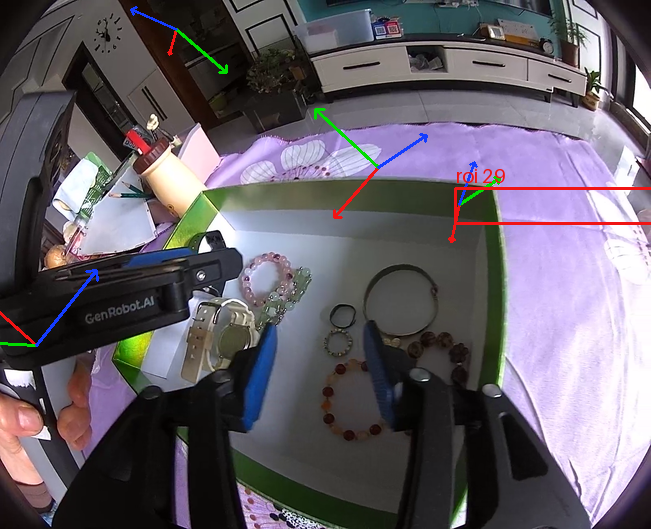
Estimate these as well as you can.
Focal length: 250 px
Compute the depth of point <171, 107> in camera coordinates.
183.7 cm
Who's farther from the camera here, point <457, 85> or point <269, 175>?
point <457, 85>
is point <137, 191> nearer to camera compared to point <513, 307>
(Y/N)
N
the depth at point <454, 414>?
6.1 cm
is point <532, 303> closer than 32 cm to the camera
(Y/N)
Y
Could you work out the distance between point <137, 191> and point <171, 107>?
246.1 cm
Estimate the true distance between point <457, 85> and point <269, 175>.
160.6 cm
